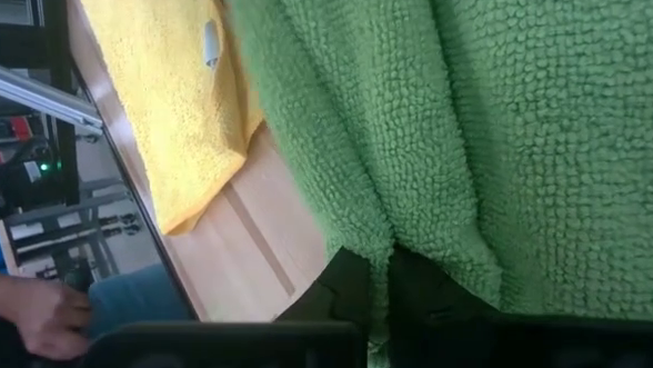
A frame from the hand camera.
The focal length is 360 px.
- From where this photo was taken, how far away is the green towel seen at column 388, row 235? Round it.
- 4 in.
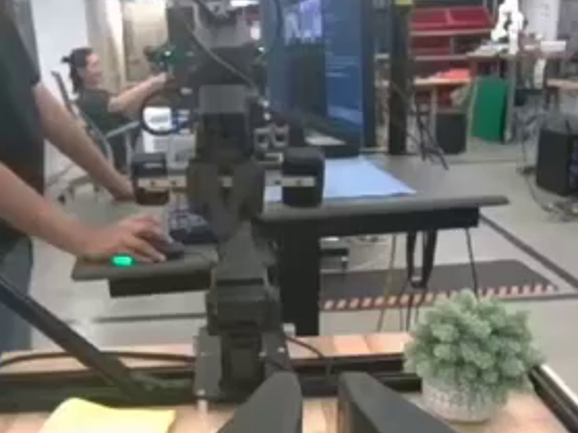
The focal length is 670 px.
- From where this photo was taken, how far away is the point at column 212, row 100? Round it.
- 24 in.
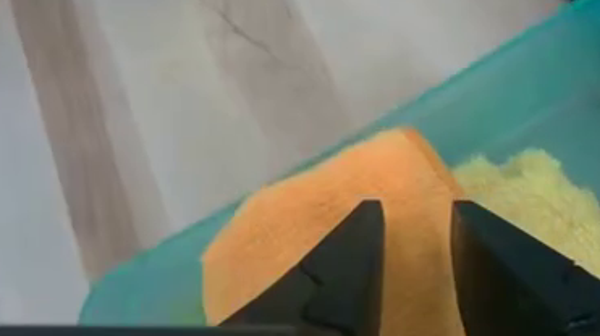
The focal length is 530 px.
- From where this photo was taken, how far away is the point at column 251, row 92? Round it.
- 10 in.
